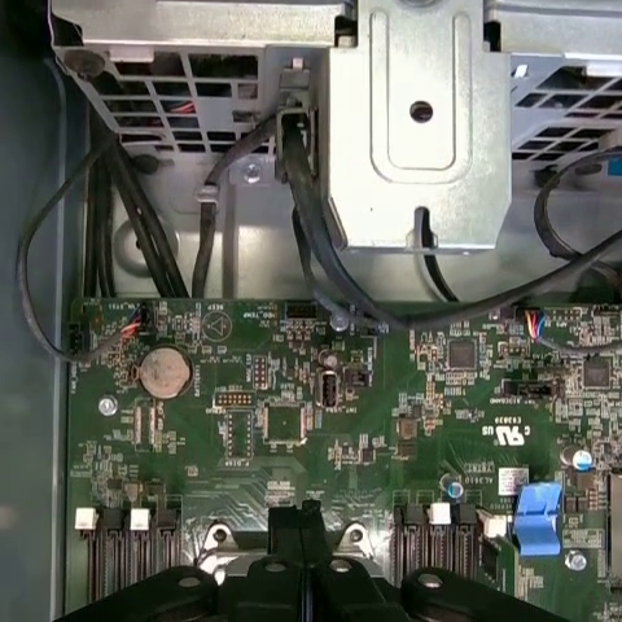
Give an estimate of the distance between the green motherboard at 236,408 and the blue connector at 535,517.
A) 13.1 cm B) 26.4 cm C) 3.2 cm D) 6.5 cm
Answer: A
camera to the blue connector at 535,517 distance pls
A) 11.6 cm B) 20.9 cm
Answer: B
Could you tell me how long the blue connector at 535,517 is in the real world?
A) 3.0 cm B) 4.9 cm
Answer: A
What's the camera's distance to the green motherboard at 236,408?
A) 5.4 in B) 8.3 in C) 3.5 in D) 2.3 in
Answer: B
